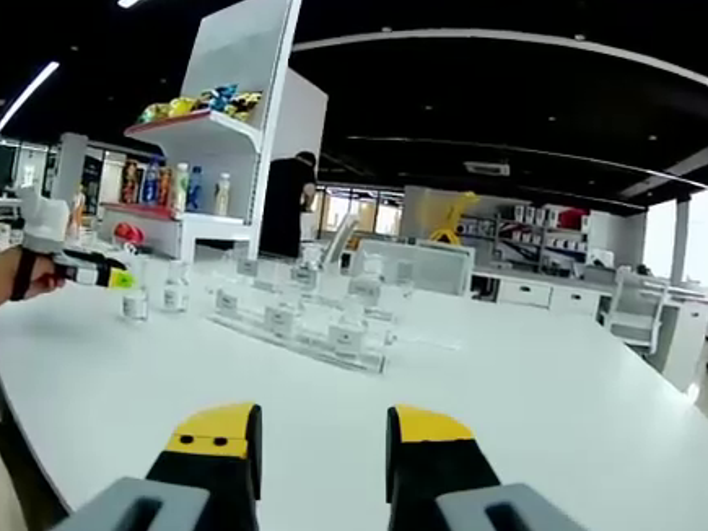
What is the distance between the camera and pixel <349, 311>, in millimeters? Depth: 511 millimeters.
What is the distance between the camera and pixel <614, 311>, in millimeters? Depth: 1943 millimeters.
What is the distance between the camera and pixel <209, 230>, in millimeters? Depth: 1145 millimeters.
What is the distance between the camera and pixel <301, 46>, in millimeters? Depth: 2944 millimeters.
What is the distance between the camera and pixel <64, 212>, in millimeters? Depth: 331 millimeters.
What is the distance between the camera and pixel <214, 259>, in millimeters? Depth: 1237 millimeters.
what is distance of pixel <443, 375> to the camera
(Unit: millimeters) Approximately 487 millimeters.
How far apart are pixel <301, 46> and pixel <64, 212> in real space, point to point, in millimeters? Straight line: 3380 millimeters.
